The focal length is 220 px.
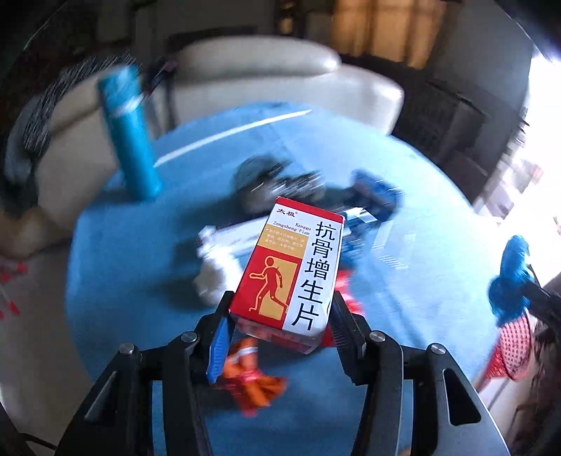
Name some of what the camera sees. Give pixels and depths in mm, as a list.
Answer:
- tall blue bottle [129, 136]: 226 mm
- white crumpled wad [214, 269]: 210 mm
- cream sofa [259, 80]: 536 mm
- orange wrapper [252, 382]: 155 mm

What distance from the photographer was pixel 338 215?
13.6 cm

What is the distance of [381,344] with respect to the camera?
0.069 metres

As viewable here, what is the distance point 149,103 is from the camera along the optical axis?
1.544 ft

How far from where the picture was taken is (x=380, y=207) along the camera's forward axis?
0.299 meters

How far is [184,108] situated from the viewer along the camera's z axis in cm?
53.2

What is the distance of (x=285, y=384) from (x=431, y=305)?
0.701 ft

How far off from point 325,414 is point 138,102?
0.444 meters

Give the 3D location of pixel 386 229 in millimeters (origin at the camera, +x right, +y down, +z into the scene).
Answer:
(167, -17, 307)

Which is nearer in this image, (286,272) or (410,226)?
(286,272)

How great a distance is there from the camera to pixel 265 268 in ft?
0.362

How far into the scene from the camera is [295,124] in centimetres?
52.7

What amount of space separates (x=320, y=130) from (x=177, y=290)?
0.511m

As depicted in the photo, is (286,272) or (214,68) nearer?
(286,272)

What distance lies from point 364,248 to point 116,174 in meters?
0.507

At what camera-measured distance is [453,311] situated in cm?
22.3

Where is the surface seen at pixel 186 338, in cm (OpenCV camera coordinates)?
(-3.8, 4.0, 7.5)

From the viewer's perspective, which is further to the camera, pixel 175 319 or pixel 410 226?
pixel 410 226
